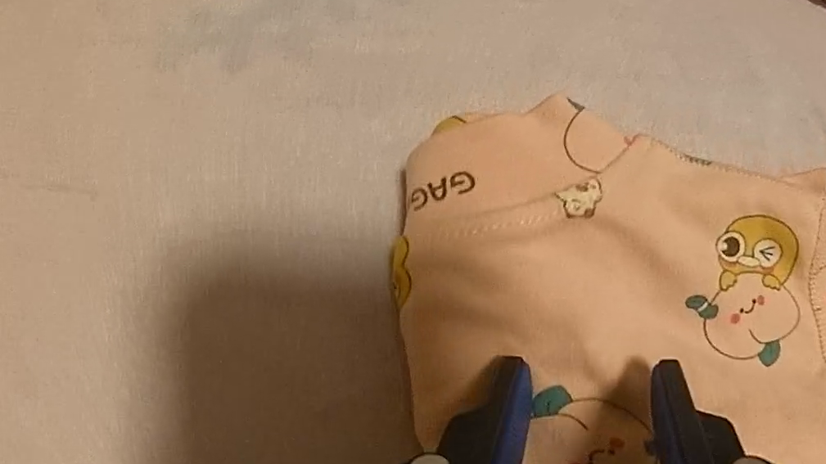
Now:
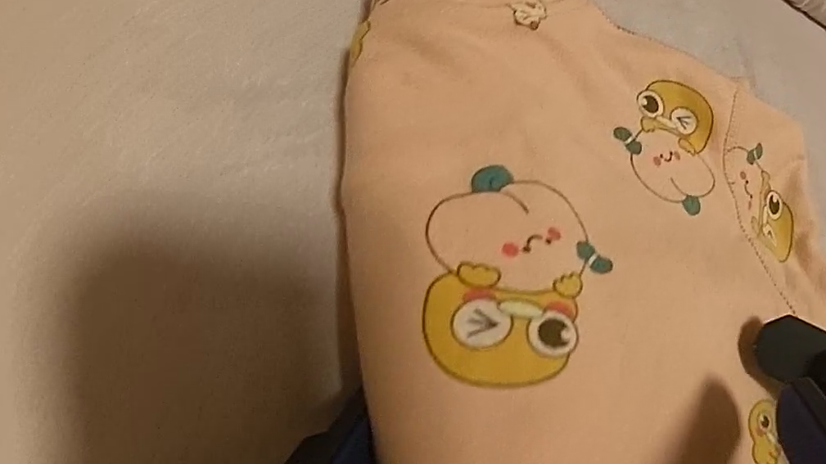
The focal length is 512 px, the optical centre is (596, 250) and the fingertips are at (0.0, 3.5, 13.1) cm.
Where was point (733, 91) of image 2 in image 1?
[819, 210]
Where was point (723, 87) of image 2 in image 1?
[808, 208]
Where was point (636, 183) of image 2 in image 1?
[709, 353]
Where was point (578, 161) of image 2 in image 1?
[644, 352]
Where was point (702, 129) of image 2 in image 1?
[787, 258]
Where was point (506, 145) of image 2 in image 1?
[564, 361]
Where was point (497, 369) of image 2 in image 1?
out of view
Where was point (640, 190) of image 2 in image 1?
[713, 358]
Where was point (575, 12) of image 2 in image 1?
[637, 169]
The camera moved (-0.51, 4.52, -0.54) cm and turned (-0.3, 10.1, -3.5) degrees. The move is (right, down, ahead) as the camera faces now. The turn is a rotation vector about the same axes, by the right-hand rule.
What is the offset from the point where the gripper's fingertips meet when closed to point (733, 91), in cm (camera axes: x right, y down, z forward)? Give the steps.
In image 1: (819, 210)
Lens distortion: small
Without the rotation = (819, 210) rotated by (0.3, -10.1, 3.5) degrees = (720, 220)
Parallax in y = 220 − 91 = 129 px
Pixels from centre = 220 − 250 = -30 px
Depth = (focal length × move down − pixels from centre × move ahead) / parallax = (512 × 4.52 − (-30) × (-0.54)) / 129 = (2314.24 − 16.2) / 129 = 2298.04 / 129 = 17.8 cm
Right of the camera ≈ 5.1 cm
Down from the camera ≈ -5.9 cm
Offset = (right, down, depth) − fingertips = (5.1, -5.9, 17.8) − (0.0, 3.5, 13.1) = (5.1, -9.4, 4.7) cm
Is that point where the fingertips would close? no
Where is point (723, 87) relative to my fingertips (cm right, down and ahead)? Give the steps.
In image 1: (808, 208)
Lens distortion: small
Without the rotation = (808, 208) rotated by (0.3, -10.1, 3.5) degrees = (711, 217)
Parallax in y = 217 − 87 = 130 px
Pixels from centre = 217 − 250 = -33 px
Depth = (focal length × move down − pixels from centre × move ahead) / parallax = (512 × 4.52 − (-33) × (-0.54)) / 130 = (2314.24 − 17.82) / 130 = 2296.42 / 130 = 17.7 cm
Right of the camera ≈ 4.6 cm
Down from the camera ≈ -6.0 cm
Offset = (right, down, depth) − fingertips = (4.6, -6.0, 17.7) − (0.0, 3.5, 13.1) = (4.6, -9.5, 4.6) cm
Is that point where the fingertips would close? no
